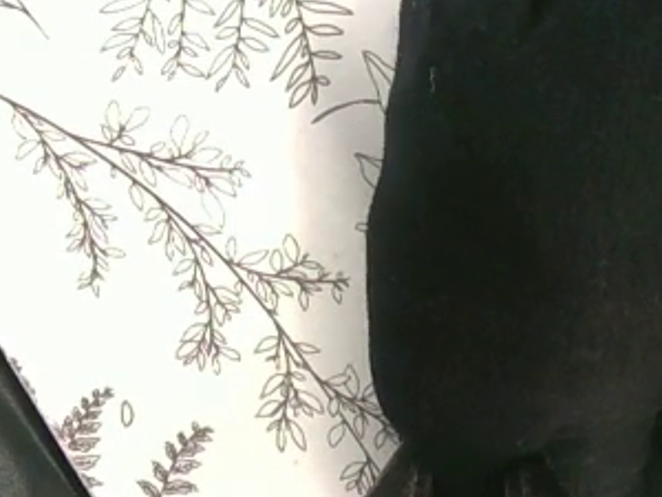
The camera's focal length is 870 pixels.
<question>Next: depth of point (x=265, y=20) minus depth of point (x=409, y=354).</question>
<answer>4.0 centimeters</answer>
<question>What's the as-the-crow-flies distance from point (x=107, y=138) to point (x=131, y=96)?</question>
<answer>0.9 centimeters</answer>
<question>Distance of point (x=462, y=469) relative to point (x=265, y=20)?</question>
<answer>8.4 centimeters</answer>
<question>How far is point (x=299, y=193) from point (x=254, y=25)?</question>
<answer>2.9 centimeters</answer>
